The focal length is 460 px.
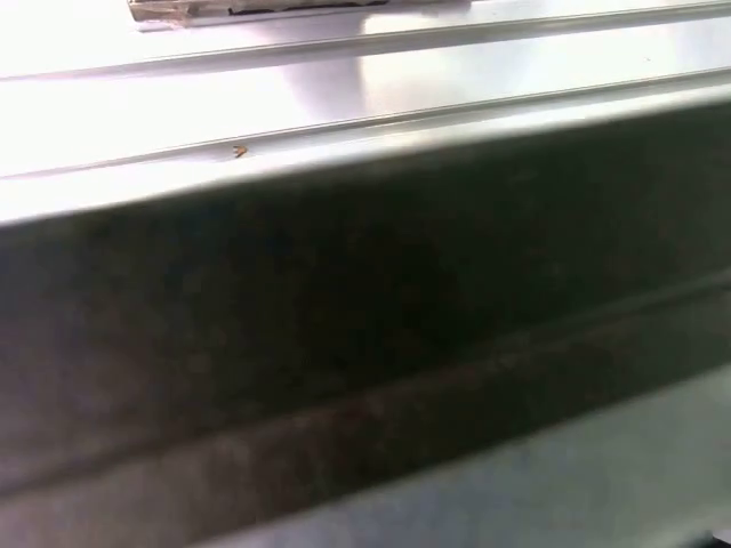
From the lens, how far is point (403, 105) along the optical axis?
0.21 metres

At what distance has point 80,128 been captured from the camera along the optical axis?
0.592 ft

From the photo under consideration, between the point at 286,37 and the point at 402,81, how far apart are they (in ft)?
0.18

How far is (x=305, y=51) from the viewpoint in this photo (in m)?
0.20

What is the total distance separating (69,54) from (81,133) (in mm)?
33

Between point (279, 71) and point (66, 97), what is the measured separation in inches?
3.40

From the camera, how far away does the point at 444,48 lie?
0.704 ft

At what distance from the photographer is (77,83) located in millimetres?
182

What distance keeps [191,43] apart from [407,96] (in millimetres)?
96

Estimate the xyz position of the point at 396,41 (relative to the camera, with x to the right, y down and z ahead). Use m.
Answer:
(0.016, -0.111, 0.211)

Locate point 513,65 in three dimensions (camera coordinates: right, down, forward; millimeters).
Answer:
(74, -104, 220)

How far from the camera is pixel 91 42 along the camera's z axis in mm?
183

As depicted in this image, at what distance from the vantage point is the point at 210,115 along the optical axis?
19.1 centimetres

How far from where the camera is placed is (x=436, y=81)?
21.1 centimetres

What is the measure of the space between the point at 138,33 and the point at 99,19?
1.5cm

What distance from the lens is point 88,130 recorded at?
0.593 feet

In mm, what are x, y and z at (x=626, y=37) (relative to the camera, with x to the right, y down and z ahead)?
(138, -127, 235)
